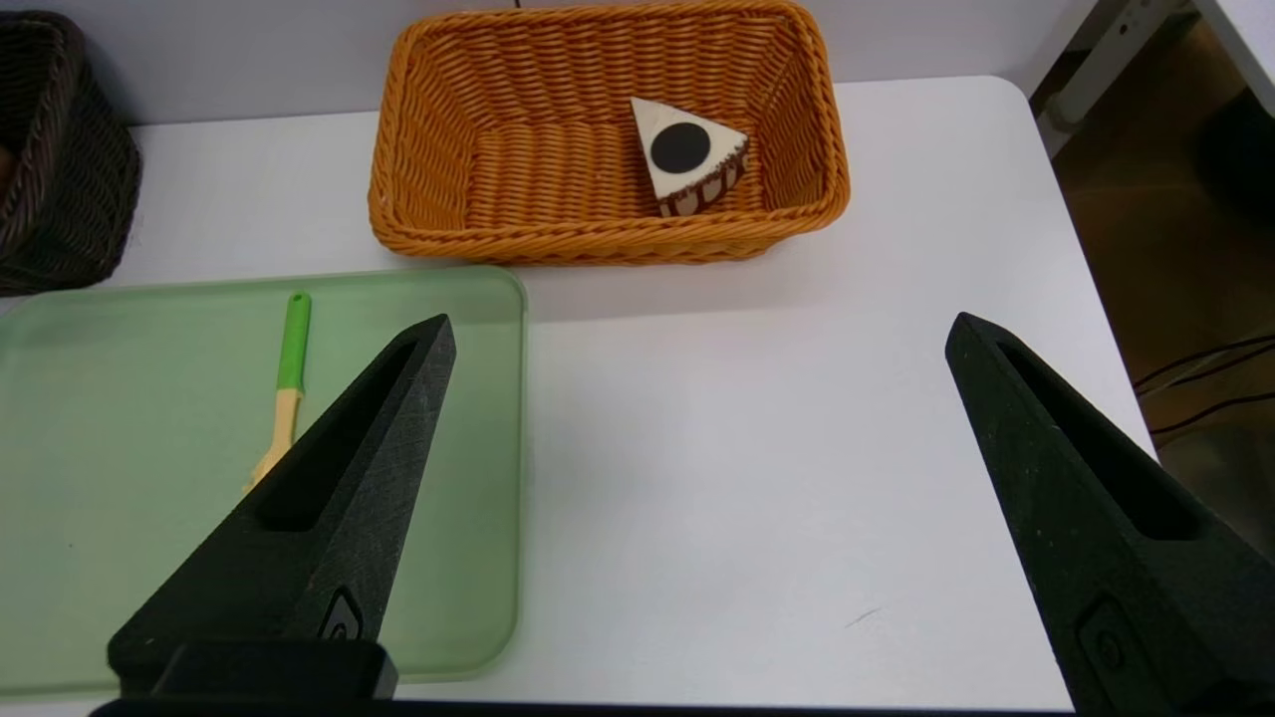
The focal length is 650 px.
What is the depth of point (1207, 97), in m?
1.49
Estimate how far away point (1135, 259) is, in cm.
133.5
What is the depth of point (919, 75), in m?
0.54
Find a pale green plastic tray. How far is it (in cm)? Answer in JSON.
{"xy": [139, 366], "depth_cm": 45.2}
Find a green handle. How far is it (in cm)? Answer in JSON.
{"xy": [299, 302], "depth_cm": 45.8}
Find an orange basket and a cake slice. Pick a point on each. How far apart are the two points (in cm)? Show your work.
Orange basket: pixel (511, 182), depth ≈ 49.5 cm
Cake slice: pixel (692, 147), depth ≈ 43.3 cm
Offset across the image ≈ 13.4 cm
Depth offset = 49.5 - 43.3 = 6.2 cm
Distance = √(offset across the image² + depth offset²) = √(13.4² + 6.2²) = 14.8 cm
